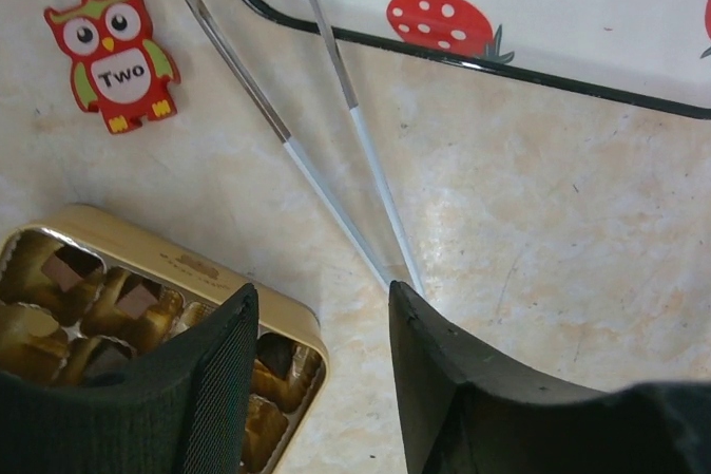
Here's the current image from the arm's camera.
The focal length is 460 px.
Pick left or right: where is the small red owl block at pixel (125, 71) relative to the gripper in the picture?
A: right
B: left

B

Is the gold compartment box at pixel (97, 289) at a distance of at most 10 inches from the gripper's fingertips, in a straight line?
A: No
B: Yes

B

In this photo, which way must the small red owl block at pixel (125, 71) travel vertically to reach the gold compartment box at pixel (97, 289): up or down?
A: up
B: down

B

